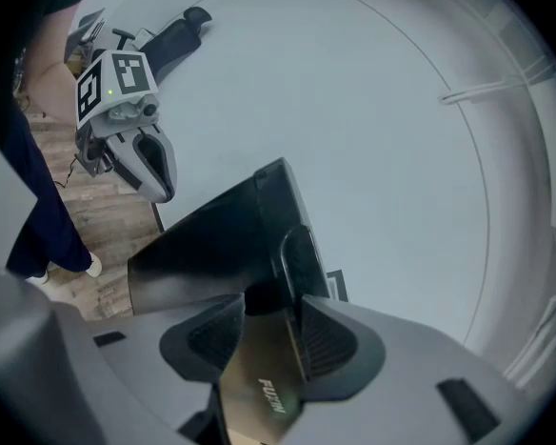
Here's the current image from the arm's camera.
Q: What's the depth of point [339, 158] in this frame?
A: roughly 0.538 metres
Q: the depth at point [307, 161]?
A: roughly 0.577 metres
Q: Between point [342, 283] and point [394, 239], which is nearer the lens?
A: point [342, 283]
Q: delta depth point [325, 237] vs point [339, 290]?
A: roughly 0.266 metres
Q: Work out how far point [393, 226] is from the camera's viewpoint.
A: roughly 0.521 metres
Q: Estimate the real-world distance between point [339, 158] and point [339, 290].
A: roughly 0.490 metres
